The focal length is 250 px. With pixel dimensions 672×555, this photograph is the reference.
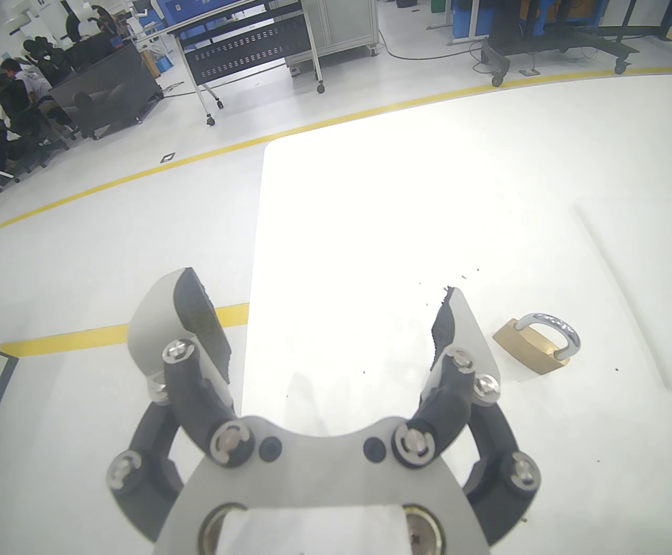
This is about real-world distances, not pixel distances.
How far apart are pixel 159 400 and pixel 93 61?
4.274 meters

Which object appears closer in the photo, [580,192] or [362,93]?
[580,192]

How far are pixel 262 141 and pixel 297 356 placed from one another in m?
2.032

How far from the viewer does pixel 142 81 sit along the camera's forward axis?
282.6 cm

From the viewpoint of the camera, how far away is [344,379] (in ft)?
0.724

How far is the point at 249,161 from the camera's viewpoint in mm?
1759

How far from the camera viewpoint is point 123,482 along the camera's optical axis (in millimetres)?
65

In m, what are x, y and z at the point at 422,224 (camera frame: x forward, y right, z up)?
(0.292, 0.113, 0.062)

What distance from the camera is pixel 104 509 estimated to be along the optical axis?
77.8 centimetres

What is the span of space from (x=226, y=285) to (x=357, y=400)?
3.602ft

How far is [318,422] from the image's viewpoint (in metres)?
0.207

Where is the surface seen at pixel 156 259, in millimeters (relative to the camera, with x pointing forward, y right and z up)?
(1401, -968, 104)

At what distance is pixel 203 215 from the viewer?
4.990ft

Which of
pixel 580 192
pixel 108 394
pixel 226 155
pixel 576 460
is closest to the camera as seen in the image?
pixel 576 460

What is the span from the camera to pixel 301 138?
0.447 metres

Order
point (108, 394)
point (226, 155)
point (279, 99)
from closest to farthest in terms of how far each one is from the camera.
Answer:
point (108, 394) → point (226, 155) → point (279, 99)

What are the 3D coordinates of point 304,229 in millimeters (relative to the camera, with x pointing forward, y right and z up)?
(328, -28, 62)

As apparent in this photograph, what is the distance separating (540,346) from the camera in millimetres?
180

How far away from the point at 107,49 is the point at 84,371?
355.9cm

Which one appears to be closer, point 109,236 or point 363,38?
point 109,236

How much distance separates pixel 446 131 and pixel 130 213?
82.95 inches

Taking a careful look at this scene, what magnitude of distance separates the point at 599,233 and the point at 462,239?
0.451 feet

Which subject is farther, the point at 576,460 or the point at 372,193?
the point at 372,193
